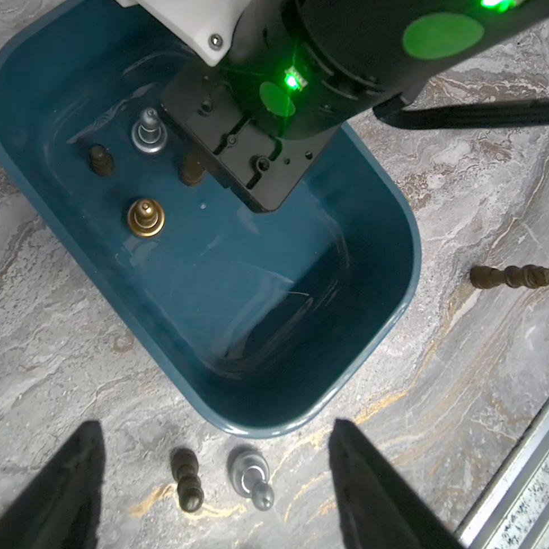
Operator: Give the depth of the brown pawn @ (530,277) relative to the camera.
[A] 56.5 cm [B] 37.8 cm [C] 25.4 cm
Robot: [C] 25.4 cm
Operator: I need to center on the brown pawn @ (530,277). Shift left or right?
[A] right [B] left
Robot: [A] right
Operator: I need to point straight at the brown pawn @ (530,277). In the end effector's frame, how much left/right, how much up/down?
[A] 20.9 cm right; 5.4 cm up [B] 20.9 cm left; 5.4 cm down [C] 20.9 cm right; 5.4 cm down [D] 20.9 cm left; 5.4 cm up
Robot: [C] 20.9 cm right; 5.4 cm down
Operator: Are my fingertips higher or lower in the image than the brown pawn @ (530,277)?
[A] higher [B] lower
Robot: [B] lower
